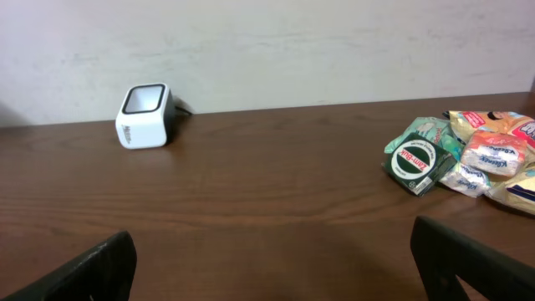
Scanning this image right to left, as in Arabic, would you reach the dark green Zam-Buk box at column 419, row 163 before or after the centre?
before
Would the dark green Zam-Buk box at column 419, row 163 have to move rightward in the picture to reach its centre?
no
